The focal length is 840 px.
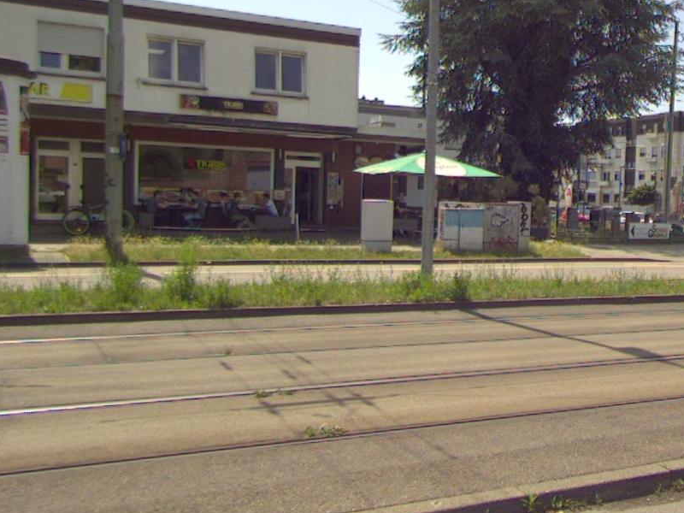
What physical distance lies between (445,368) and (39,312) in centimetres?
495

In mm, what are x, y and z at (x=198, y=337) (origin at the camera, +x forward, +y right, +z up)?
(8760, -1362, -759)

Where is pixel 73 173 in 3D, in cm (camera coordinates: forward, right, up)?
(2950, -846, 261)

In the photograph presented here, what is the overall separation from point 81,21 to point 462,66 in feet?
53.0

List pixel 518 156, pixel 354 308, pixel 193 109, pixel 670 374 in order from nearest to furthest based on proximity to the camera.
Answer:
pixel 670 374, pixel 354 308, pixel 193 109, pixel 518 156

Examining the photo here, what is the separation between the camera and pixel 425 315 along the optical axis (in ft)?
34.1

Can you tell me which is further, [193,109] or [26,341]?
[193,109]

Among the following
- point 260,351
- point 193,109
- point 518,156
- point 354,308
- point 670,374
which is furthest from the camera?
point 518,156

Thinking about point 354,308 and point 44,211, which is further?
point 44,211

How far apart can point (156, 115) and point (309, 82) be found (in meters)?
4.95

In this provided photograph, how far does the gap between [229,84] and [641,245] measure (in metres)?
14.4

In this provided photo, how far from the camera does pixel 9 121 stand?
19.7 meters

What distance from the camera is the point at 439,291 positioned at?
1182 cm

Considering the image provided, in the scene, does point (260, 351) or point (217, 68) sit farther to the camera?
point (217, 68)

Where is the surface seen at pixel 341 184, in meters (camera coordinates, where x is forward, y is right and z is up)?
(32.99, 0.07, 2.66)

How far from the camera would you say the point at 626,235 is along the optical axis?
30529mm

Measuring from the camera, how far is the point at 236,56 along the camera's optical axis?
2805cm

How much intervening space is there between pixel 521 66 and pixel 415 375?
111 feet

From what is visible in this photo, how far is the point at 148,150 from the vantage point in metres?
39.3

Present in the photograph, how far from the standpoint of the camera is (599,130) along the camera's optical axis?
133 feet

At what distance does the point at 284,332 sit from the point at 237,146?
26.9m

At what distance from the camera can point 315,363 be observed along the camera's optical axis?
24.2ft

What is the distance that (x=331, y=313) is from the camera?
10.6m
